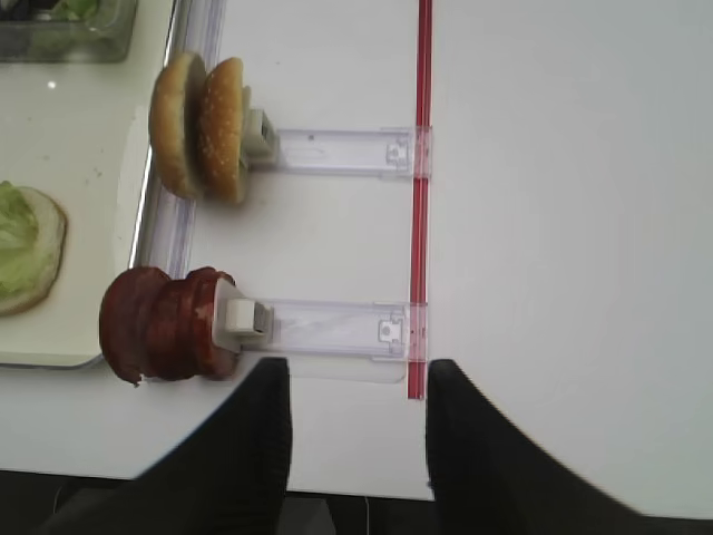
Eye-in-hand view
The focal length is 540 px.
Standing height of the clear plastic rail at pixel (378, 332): 0.051 m
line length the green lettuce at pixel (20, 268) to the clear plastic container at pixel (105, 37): 0.172 m
